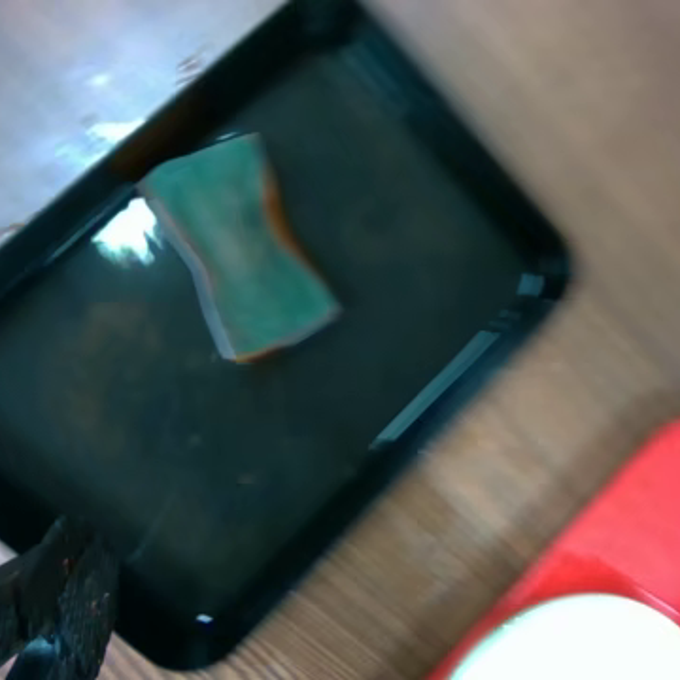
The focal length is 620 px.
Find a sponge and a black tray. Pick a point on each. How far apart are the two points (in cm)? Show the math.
Sponge: at (238, 246), depth ~ 27.1 cm
Black tray: at (437, 208), depth ~ 32.3 cm
Difference across the image ~ 9.3 cm
Depth difference = 32.3 - 27.1 = 5.2 cm
Straight-line distance = sqrt(difference across the image**2 + depth difference**2) = sqrt(9.3**2 + 5.2**2) = 10.7 cm
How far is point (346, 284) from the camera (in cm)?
31.2
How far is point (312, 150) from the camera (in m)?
0.306
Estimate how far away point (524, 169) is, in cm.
34.2
